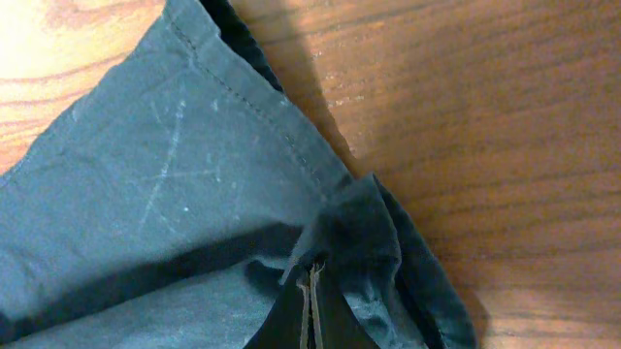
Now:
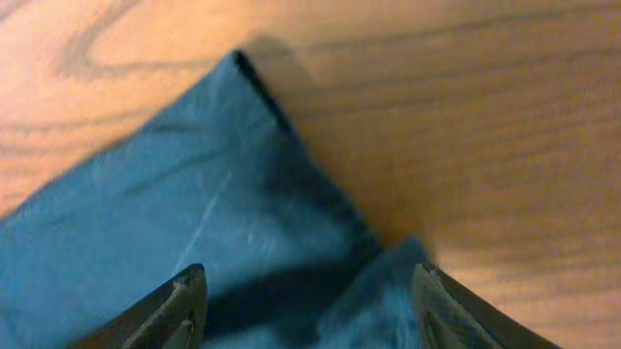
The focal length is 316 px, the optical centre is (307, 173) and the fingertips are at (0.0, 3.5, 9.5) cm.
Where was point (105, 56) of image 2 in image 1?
[88, 1]
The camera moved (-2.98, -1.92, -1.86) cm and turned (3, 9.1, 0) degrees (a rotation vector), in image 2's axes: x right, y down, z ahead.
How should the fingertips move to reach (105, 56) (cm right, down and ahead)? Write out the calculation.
Same point in image 1: (88, 1)
Lens distortion: small
With the camera's turn undone = (88, 1) rotated by (-3, -9.1, 0) degrees = (12, 0)
Shift in x = 12 - 105 = -93 px
Pixels from centre = 12 - 307 = -295 px
Depth = (focal length * move right - pixels from centre * move ahead) / shift = (316 * (-2.98) - (-295) * (-1.86)) / (-93) = (-941.68 - 548.7) / (-93) = -1490.38 / (-93) = 16.0 cm
Right of the camera ≈ -10.4 cm
Down from the camera ≈ -6.0 cm
From the fingertips = (right, down, depth) - fingertips = (-10.4, -6.0, 16.0) - (0.0, 3.5, 9.5) = (-10.4, -9.5, 6.5) cm
Between the fingers? no
